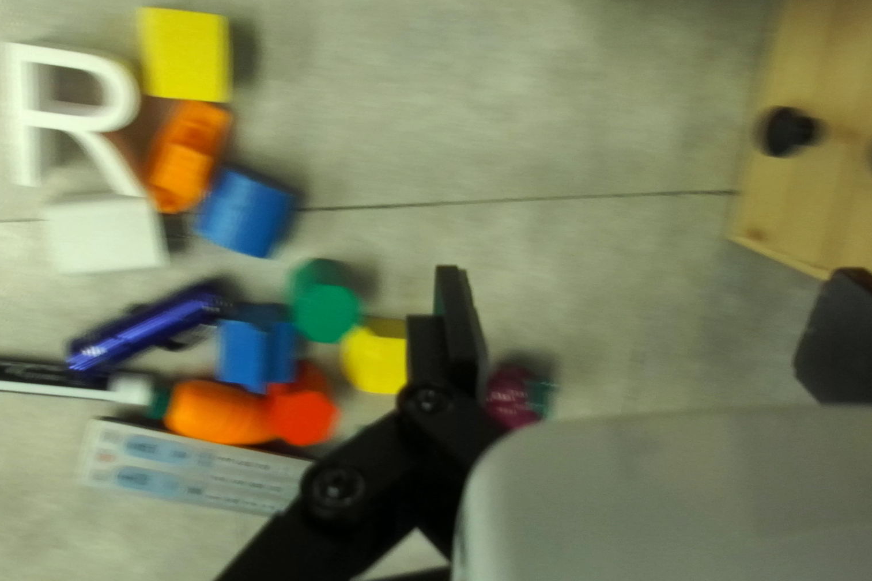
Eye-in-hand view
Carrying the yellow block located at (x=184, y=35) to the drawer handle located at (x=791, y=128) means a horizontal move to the right in the frame.
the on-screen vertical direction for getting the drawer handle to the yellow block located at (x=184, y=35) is up
